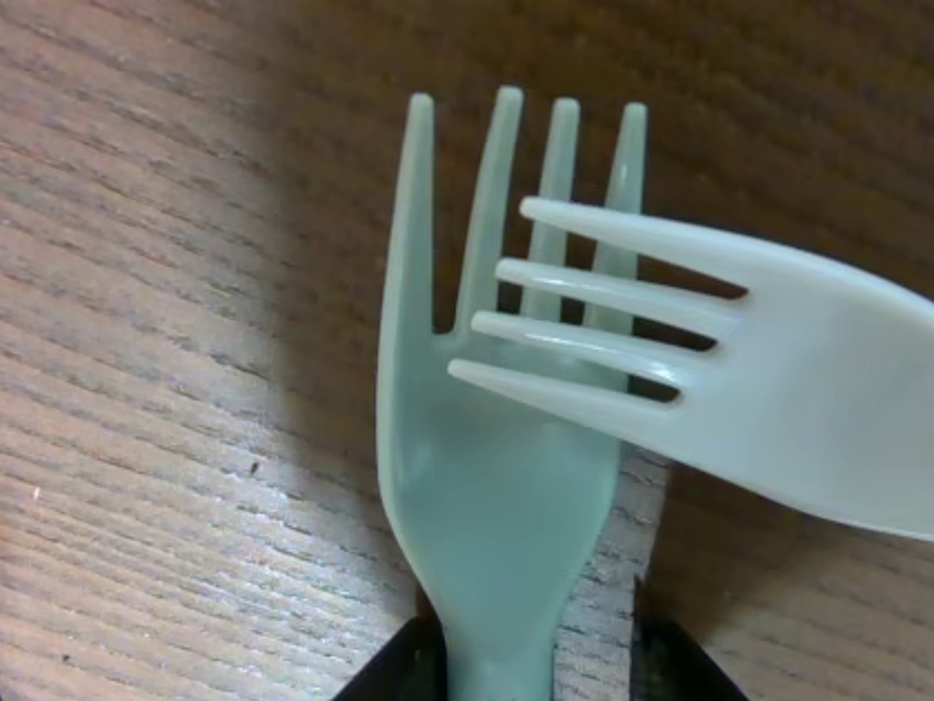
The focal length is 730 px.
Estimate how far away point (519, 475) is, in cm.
7.8
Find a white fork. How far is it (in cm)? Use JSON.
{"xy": [846, 408], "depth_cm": 7.1}
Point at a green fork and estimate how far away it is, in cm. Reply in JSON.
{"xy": [494, 470], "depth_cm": 7.7}
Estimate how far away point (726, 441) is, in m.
0.071
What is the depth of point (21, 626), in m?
0.098
